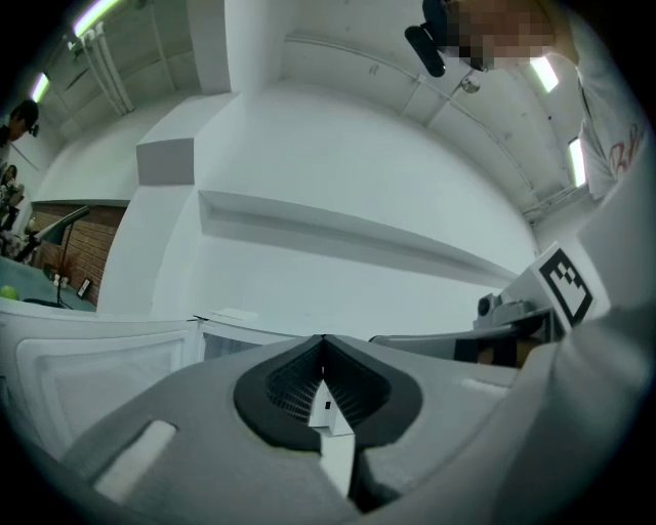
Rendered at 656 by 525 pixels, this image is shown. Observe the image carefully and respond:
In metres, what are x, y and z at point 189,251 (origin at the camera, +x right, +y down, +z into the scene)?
(-0.616, -0.036, 0.569)

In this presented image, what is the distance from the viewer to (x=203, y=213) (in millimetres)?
632

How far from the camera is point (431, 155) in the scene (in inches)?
41.94

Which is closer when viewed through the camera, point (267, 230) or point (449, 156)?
point (267, 230)

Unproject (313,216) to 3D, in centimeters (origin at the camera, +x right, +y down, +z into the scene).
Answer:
(-5.5, -20.5, 71.8)

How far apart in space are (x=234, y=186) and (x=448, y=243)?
117.0 centimetres

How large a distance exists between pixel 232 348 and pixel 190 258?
1.459 ft

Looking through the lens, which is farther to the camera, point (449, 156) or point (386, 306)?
point (449, 156)

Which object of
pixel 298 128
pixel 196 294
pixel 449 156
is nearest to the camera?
pixel 196 294

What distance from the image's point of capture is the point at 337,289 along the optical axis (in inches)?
28.77

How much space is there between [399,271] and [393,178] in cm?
54.6

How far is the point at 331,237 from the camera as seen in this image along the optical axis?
79.9cm

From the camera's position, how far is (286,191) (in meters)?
0.636

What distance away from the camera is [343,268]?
0.767m

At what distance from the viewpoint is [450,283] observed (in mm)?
901

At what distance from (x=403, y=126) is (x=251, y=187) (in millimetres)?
1551

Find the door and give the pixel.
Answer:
(92, 358)

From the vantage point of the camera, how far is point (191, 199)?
521 mm
